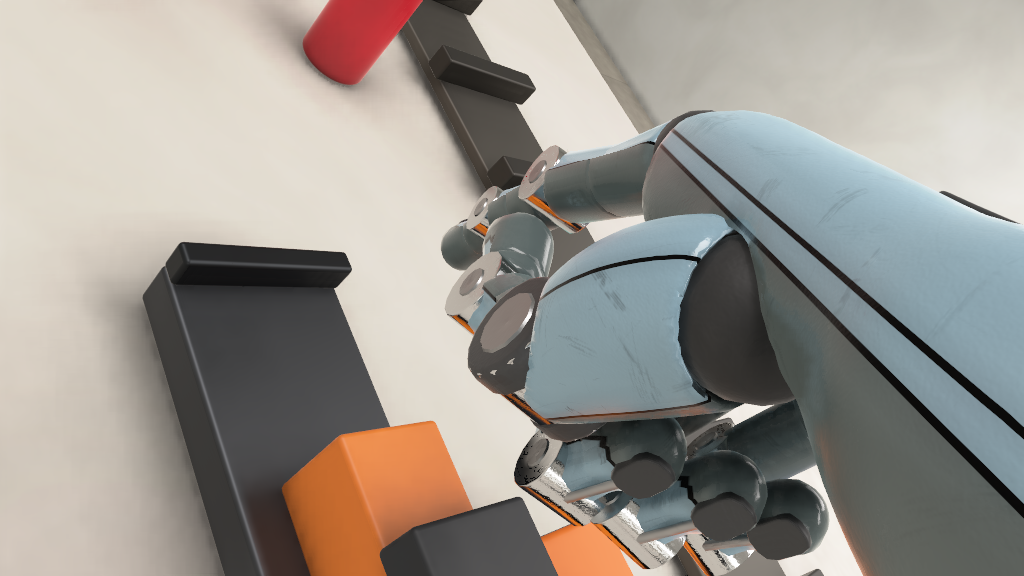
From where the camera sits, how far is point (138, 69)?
352 millimetres

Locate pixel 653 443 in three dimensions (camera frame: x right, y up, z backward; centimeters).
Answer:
(2.6, -2.8, -14.2)

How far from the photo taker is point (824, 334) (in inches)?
3.22

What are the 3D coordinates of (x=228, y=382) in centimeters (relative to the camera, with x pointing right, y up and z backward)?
(-9.4, -3.1, -26.0)

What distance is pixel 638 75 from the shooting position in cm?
379.5

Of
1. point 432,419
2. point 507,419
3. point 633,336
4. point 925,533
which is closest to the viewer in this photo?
point 925,533

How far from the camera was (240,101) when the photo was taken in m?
0.39

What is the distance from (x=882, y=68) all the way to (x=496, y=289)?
11.080ft

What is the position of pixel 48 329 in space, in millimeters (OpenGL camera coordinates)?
(-150, -13, -254)

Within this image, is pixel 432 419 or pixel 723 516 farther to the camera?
pixel 432 419

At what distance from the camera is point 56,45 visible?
328mm

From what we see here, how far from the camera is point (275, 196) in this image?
36.3cm

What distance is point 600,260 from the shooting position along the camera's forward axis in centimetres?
12.0

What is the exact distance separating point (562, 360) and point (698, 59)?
3722mm

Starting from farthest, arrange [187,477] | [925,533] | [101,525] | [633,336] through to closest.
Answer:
[187,477] → [101,525] → [633,336] → [925,533]

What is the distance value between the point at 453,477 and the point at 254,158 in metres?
0.20

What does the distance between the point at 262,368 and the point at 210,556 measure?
0.205 feet

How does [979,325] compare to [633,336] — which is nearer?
[979,325]

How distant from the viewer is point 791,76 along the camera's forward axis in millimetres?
3314

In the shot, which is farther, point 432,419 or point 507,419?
point 507,419

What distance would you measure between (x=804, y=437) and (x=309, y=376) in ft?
0.58

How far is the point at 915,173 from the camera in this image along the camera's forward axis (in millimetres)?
3000

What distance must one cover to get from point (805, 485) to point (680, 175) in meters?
0.06
